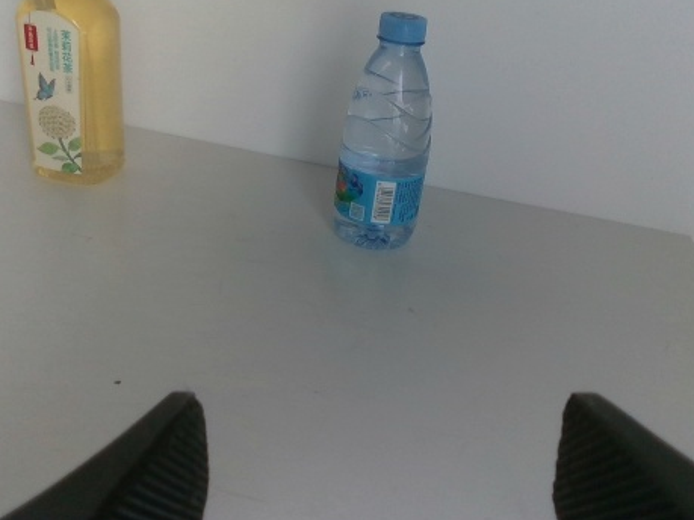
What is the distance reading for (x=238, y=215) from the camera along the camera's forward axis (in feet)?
1.801

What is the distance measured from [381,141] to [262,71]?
0.640ft

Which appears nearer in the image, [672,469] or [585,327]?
[672,469]

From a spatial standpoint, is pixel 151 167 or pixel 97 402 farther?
pixel 151 167

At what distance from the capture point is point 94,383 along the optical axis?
35.2 centimetres

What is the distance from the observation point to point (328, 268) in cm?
49.3

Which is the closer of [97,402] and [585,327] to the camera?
[97,402]

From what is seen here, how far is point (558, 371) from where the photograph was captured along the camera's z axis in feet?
1.373

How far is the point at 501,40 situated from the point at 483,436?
35.1cm

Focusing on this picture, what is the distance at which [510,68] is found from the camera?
0.579 metres

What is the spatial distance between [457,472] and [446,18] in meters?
0.386

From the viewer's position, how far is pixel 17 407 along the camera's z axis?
33.0 cm

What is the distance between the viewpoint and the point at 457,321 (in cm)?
45.3

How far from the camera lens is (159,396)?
0.349 m

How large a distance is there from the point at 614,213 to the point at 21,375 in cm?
50.5

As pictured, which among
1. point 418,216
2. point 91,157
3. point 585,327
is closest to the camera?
point 585,327

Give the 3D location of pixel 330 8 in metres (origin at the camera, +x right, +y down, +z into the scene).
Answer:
(-0.014, -0.214, 0.583)

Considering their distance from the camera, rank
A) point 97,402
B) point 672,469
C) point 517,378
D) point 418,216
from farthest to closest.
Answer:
1. point 418,216
2. point 517,378
3. point 97,402
4. point 672,469

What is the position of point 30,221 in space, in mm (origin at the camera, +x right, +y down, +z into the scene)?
(-229, -28, 495)

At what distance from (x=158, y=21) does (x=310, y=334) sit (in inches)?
14.23

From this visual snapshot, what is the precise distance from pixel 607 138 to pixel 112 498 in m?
0.585

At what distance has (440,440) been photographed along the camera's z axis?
1.144ft

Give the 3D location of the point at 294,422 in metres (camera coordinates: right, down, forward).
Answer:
(-0.027, 0.083, 0.347)
